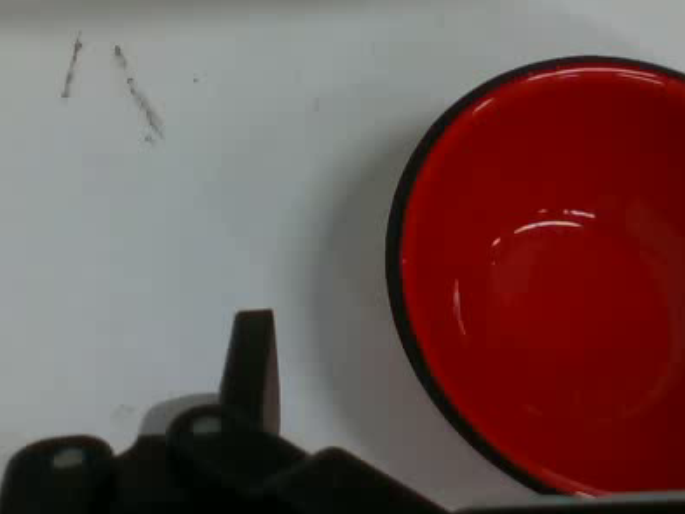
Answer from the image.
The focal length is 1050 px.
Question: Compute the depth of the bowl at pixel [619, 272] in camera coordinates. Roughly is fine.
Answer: ~37 cm

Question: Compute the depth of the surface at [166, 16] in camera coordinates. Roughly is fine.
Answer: ~40 cm

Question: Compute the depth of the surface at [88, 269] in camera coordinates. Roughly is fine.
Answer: ~36 cm

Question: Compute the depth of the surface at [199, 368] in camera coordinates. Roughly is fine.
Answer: ~35 cm

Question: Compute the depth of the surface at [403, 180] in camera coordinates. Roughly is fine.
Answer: ~33 cm

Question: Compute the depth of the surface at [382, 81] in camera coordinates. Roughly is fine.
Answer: ~40 cm

